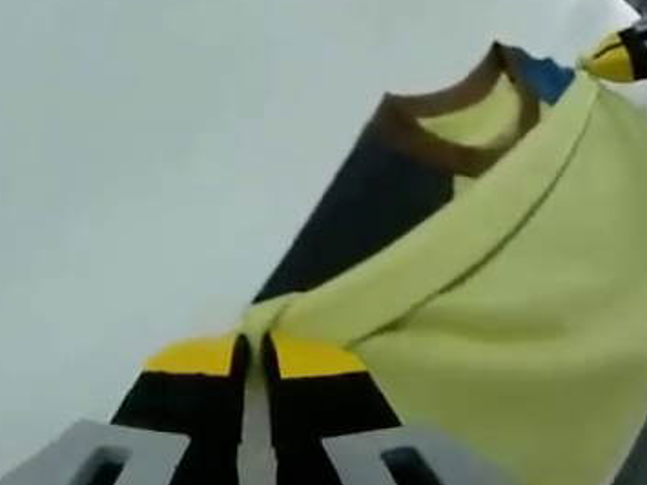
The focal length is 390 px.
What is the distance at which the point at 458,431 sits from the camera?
5.11 inches

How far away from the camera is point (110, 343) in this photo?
121mm

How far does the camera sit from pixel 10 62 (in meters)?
0.154

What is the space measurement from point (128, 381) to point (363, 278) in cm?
9.1

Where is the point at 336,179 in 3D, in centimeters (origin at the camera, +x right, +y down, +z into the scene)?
(0.6, -2.7, 16.6)

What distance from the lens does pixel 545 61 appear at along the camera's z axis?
25.1cm

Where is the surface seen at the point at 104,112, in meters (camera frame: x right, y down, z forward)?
(-0.104, -0.060, 0.156)

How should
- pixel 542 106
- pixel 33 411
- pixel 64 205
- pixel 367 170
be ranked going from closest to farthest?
pixel 33 411 < pixel 64 205 < pixel 367 170 < pixel 542 106

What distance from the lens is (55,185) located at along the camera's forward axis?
137mm

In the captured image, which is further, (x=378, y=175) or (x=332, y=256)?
(x=378, y=175)

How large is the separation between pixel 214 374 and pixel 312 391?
25 millimetres

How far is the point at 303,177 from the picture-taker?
0.543 feet

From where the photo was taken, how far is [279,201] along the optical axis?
0.158 m

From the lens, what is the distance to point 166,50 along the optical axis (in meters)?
0.179

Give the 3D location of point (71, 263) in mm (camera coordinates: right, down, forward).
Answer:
(-96, 12, 128)

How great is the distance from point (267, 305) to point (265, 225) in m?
0.035

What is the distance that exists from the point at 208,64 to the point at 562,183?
0.694ft

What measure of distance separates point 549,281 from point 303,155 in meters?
0.131

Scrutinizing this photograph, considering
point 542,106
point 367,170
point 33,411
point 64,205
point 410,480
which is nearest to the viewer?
point 410,480

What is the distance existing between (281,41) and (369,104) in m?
0.065

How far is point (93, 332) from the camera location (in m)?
0.121

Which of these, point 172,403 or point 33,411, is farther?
point 33,411
